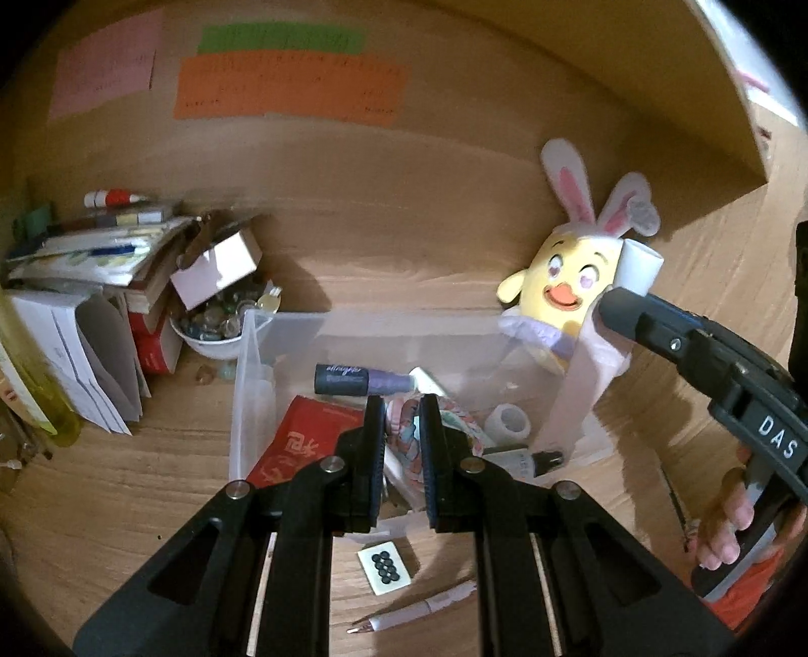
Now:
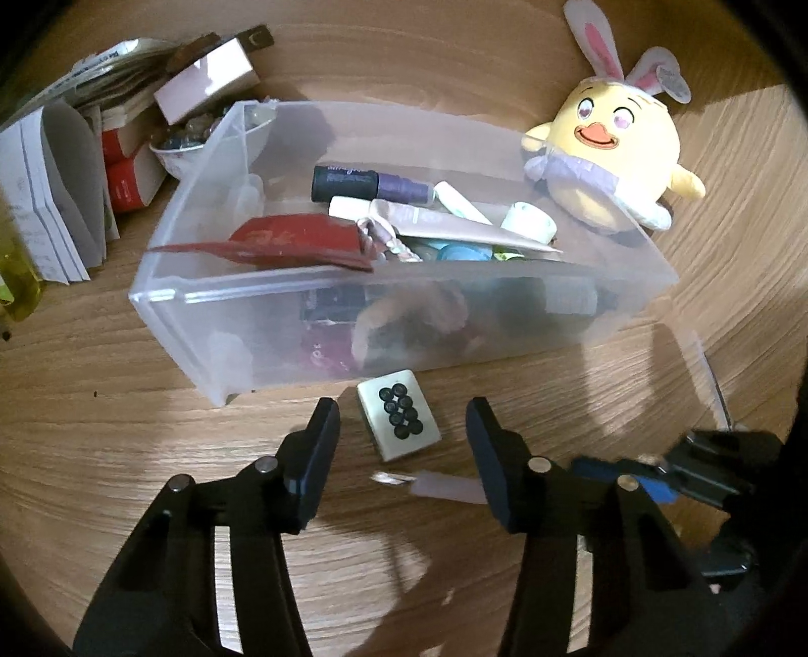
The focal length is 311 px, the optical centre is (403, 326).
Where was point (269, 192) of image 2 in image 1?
[277, 377]
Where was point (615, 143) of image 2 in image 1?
[578, 304]
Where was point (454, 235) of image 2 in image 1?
hidden
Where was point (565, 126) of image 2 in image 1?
[536, 283]
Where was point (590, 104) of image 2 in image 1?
[559, 262]
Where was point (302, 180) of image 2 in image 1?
[304, 365]
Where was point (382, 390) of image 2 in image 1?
[373, 556]
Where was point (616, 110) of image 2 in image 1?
[582, 269]
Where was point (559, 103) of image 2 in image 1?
[534, 250]
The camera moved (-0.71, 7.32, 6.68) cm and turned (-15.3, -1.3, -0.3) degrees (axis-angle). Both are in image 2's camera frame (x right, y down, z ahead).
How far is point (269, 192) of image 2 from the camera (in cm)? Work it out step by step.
Match in image 1: (277, 377)
Lens distortion: too large to triangulate
Estimated depth ≈ 19.8 cm
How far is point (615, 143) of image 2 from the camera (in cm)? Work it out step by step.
Match in image 1: (578, 304)
Lens distortion: too large to triangulate
Estimated depth ≈ 20.1 cm
